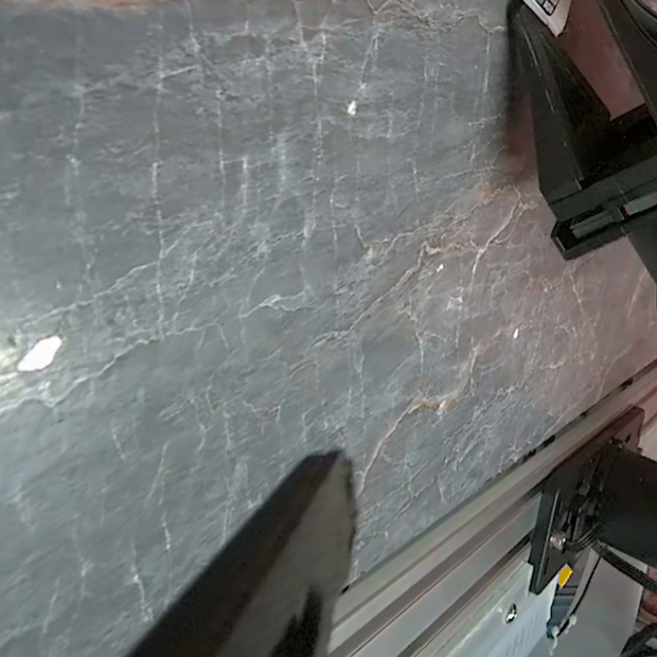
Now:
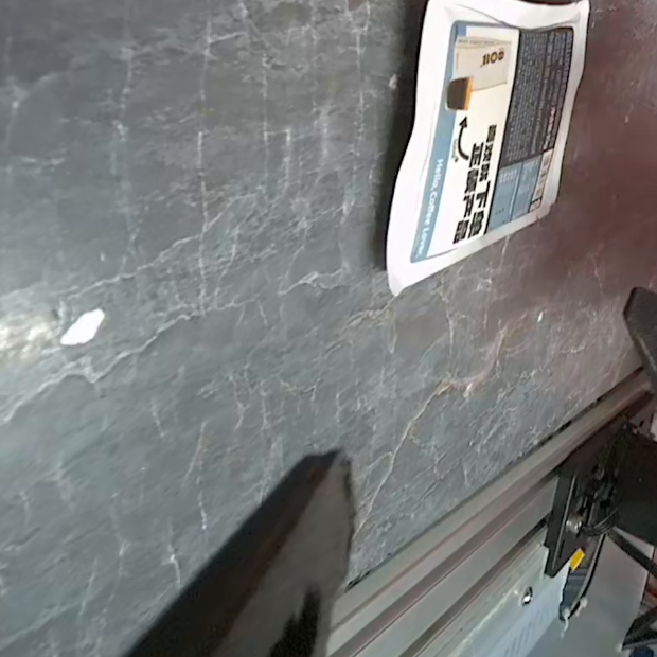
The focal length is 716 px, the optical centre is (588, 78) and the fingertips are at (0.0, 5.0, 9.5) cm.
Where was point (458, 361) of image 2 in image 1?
[429, 379]
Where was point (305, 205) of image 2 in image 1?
[264, 230]
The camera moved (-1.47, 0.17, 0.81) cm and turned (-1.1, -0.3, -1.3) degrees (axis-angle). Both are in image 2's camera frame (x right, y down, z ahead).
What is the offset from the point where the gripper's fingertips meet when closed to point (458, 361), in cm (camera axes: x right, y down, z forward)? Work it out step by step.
In image 1: (429, 379)
Lens distortion: small
Without the rotation = (429, 379) rotated by (1.1, 0.3, 1.3) degrees = (428, 359)
Shift in x = 428 - 458 = -30 px
Pixels from centre = 428 - 588 = -160 px
Depth = (focal length × move right - pixels from centre × move ahead) / shift = (716 × (-1.47) - (-160) × 0.81) / (-30) = (-1052.52 - (-129.6)) / (-30) = -922.92 / (-30) = 30.8 cm
Right of the camera ≈ -5.6 cm
Down from the camera ≈ 11.4 cm
Offset = (right, down, depth) - fingertips = (-5.6, 11.4, 30.8) - (0.0, 5.0, 9.5) = (-5.6, 6.4, 21.3) cm
Between the fingers? no
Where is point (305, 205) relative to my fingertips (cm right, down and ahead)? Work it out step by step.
In image 1: (264, 230)
Lens distortion: small
Without the rotation = (264, 230) rotated by (1.1, 0.3, 1.3) degrees = (267, 208)
Shift in x = 267 - 305 = -38 px
Pixels from centre = 267 - 588 = -321 px
Depth = (focal length × move right - pixels from centre × move ahead) / shift = (716 × (-1.47) - (-321) × 0.81) / (-38) = (-1052.52 - (-260.01)) / (-38) = -792.51 / (-38) = 20.9 cm
Right of the camera ≈ -8.2 cm
Down from the camera ≈ 3.4 cm
Offset = (right, down, depth) - fingertips = (-8.2, 3.4, 20.9) - (0.0, 5.0, 9.5) = (-8.2, -1.6, 11.4) cm
Between the fingers? no
